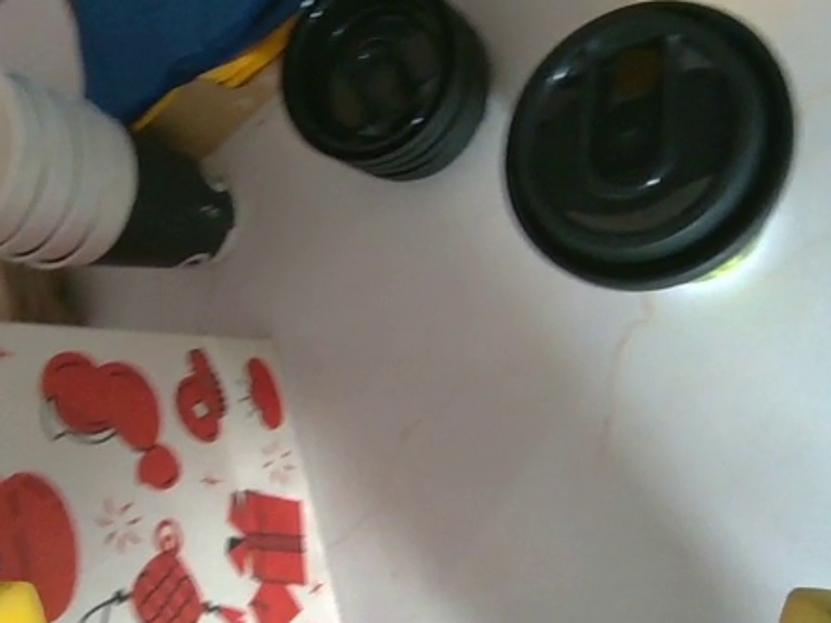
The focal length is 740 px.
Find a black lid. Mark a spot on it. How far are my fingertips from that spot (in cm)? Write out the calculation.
Where the fingertips would meet: at (410, 622), depth ≈ 9.4 cm
Black lid: at (651, 137), depth ≈ 21.7 cm
Ahead = object depth - fingertip depth = 21.7 - 9.4 = 12.3 cm
Right of the fingertips ≈ 7.3 cm
Down from the fingertips ≈ -9.9 cm
Straight-line distance = sqrt(ahead^2 + right^2 + down^2) = sqrt(12.3^2 + 7.3^2 + (-9.9)^2) = 17.4 cm
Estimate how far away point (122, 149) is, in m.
0.362
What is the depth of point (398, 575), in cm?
39.1
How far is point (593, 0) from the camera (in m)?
0.347
